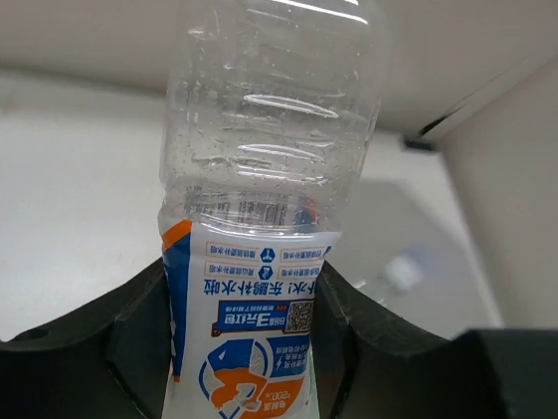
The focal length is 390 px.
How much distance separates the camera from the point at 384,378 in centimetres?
4.9

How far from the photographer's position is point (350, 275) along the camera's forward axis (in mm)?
655

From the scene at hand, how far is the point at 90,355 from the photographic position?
0.208ft

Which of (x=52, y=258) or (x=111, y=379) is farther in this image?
(x=52, y=258)

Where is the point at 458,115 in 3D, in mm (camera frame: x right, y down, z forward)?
(390, -204, 875)

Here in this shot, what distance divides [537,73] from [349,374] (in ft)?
2.957

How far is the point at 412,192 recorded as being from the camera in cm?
83.0

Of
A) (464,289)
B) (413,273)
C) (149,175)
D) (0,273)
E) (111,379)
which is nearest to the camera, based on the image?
(111,379)

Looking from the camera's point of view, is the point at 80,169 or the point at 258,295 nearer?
the point at 258,295

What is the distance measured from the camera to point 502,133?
2.727 feet

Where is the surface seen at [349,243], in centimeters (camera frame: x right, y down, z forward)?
(12.2, 5.9, 68.3)

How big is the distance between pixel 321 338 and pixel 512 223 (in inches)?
33.60

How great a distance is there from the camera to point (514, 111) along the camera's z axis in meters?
0.811

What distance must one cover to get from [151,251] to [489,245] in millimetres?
709

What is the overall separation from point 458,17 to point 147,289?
65.3 cm

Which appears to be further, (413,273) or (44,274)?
(413,273)

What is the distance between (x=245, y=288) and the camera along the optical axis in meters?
0.110

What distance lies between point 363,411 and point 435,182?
0.893 meters

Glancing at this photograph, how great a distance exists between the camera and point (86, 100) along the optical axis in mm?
549

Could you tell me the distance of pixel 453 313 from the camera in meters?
0.739

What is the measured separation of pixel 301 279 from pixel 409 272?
0.660 meters

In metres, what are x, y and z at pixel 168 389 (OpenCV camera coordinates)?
(-0.035, 0.057, 0.120)

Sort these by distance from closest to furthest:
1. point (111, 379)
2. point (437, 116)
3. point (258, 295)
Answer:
point (111, 379)
point (258, 295)
point (437, 116)
